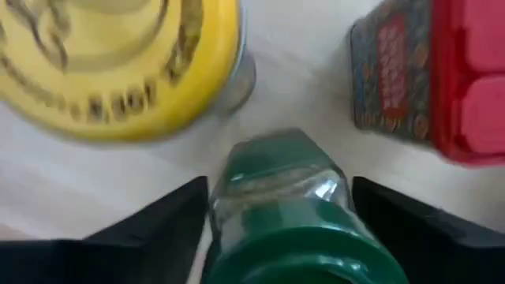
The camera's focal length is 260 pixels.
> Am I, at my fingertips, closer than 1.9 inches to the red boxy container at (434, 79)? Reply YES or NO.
NO
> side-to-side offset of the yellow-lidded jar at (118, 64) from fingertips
1.4 inches to the left
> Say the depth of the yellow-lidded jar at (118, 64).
1.8 inches
